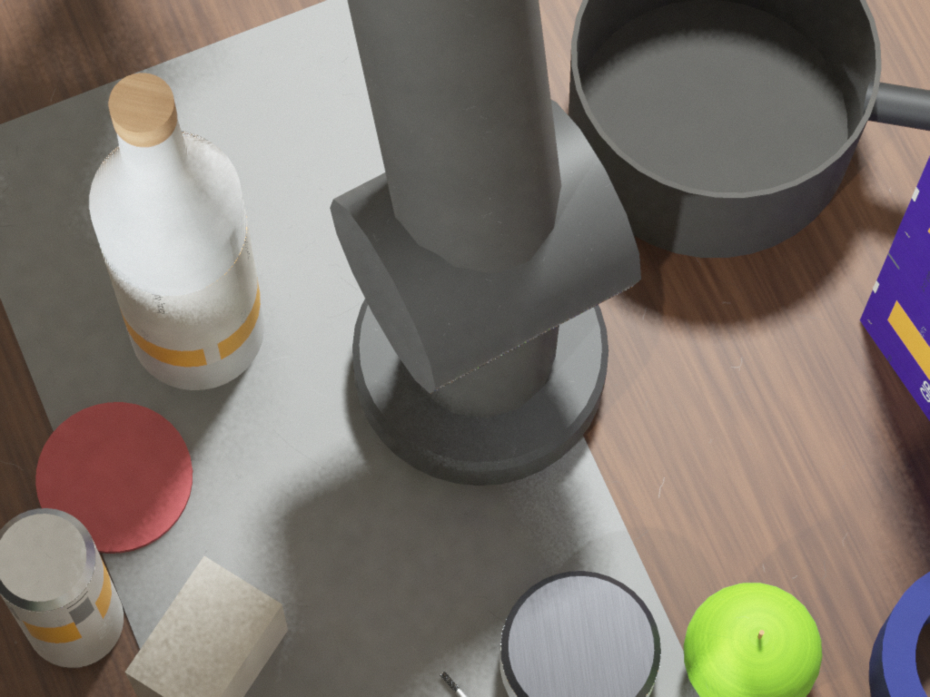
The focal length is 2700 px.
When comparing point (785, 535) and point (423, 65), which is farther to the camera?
point (785, 535)

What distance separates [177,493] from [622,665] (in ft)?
0.86

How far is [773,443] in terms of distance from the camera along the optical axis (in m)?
1.50

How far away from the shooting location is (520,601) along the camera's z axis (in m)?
1.44

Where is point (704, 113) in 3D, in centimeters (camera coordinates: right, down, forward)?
(13.9, -13.6, 156.7)

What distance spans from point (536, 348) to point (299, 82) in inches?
10.63

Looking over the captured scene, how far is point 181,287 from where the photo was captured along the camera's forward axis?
135.9 centimetres

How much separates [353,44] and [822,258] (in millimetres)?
300

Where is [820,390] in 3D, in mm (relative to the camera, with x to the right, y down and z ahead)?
(199, 24, 1515)

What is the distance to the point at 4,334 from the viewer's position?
1.52 meters

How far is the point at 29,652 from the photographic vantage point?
57.54 inches

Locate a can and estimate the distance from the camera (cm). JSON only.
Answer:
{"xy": [59, 588], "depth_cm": 133.6}

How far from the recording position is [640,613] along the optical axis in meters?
1.43

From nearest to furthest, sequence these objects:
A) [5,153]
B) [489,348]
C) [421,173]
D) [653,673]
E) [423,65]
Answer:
[423,65], [421,173], [489,348], [653,673], [5,153]

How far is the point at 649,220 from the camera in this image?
1511mm

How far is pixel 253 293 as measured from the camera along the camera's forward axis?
1.45 metres

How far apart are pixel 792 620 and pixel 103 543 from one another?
0.38 m

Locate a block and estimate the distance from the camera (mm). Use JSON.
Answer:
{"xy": [209, 639], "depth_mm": 1404}
